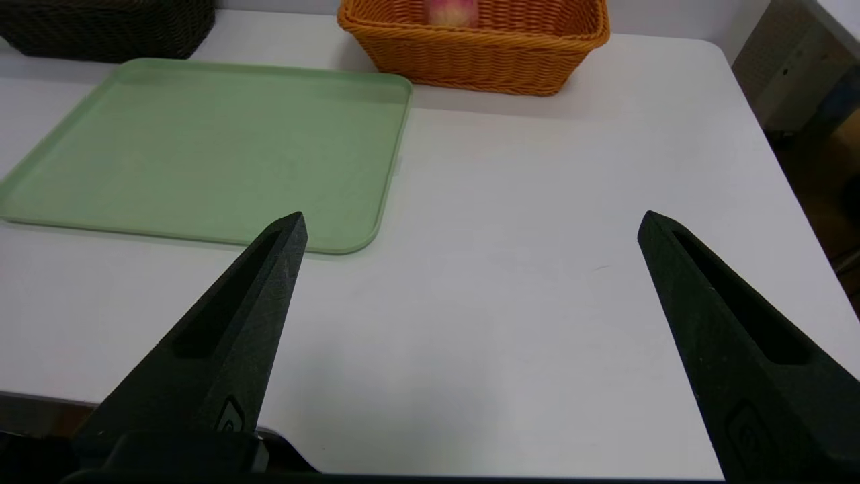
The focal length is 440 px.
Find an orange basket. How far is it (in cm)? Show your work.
Pixel: (514, 56)
Edge pixels: (363, 48), (595, 48)
Span in the image = 595 - 363 = 232 px
True span ≈ 25.2 cm
Depth = focal length × true span / span in the image = 440 × 25.2 / 232 = 47.8 cm
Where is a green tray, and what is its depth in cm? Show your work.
Pixel: (201, 148)
Edge pixels: (50, 133), (393, 167)
Span in the image = √((393 - 50)² + (167 - 133)²) = 345 px
True span ≈ 37.9 cm
Depth = focal length × true span / span in the image = 440 × 37.9 / 345 = 48.3 cm
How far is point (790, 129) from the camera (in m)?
1.03
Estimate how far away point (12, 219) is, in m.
0.40
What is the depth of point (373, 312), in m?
0.35
